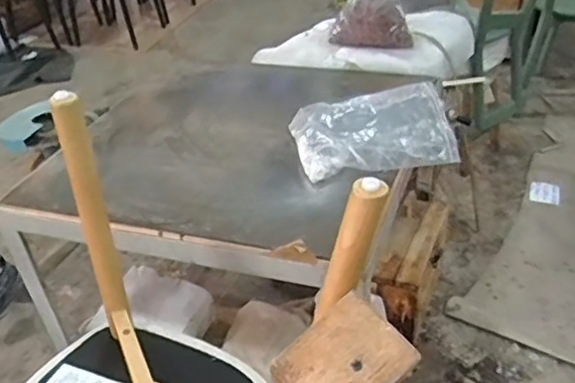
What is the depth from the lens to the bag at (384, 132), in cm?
133.0
